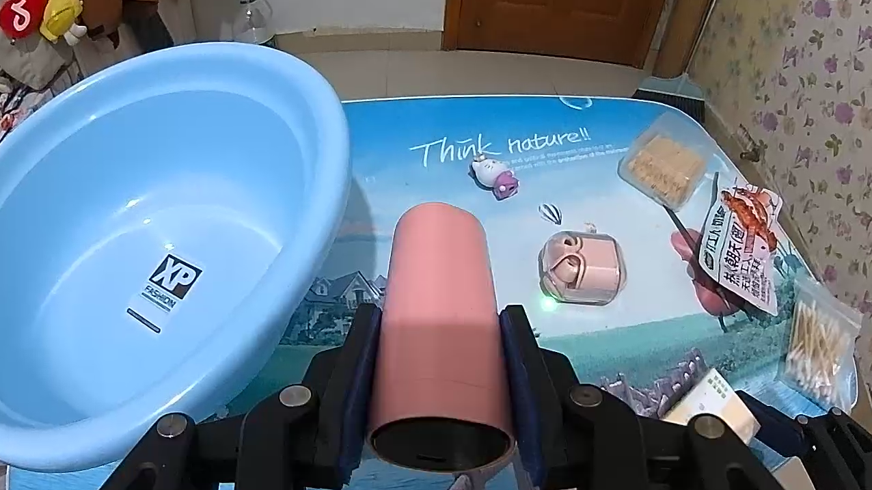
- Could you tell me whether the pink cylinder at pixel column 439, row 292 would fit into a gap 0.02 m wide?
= nope
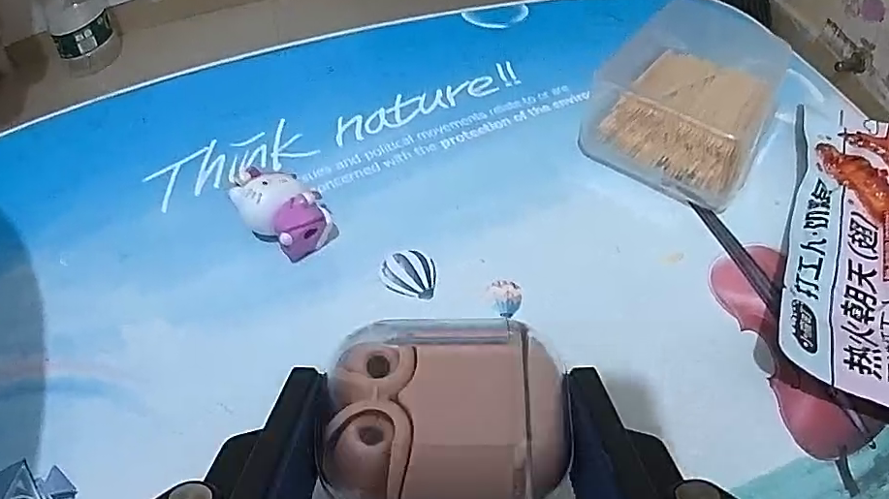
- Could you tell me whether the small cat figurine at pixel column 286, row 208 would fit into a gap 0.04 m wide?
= yep
